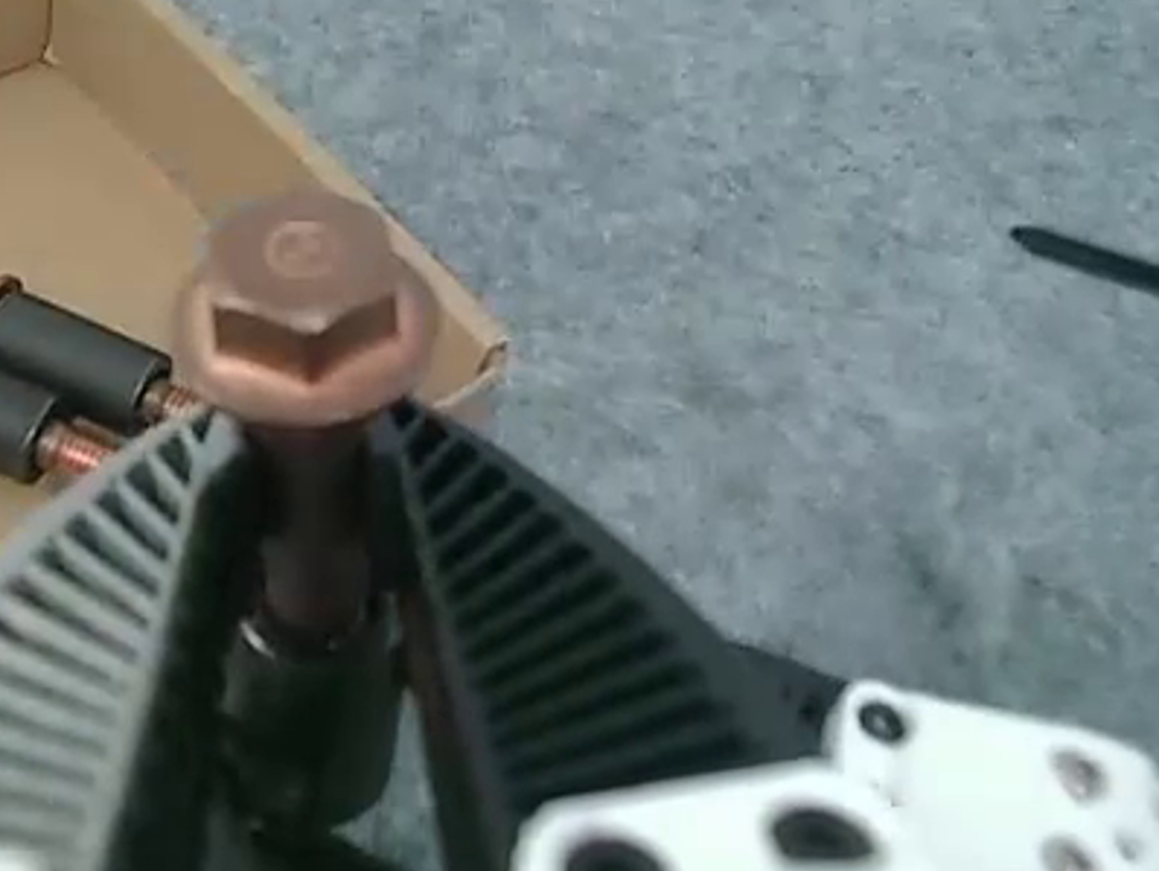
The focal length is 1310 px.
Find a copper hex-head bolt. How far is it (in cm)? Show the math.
Position in the image: (304, 327)
Endpoints: (179, 308), (435, 308)
Apparent span = 435 − 179 = 256 px
Real span ≈ 2.3 cm
Depth = focal length × real span / apparent span = 1310 × 2.3 / 256 = 11.8 cm
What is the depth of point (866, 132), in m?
0.435
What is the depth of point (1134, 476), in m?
0.347
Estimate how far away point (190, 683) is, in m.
0.099
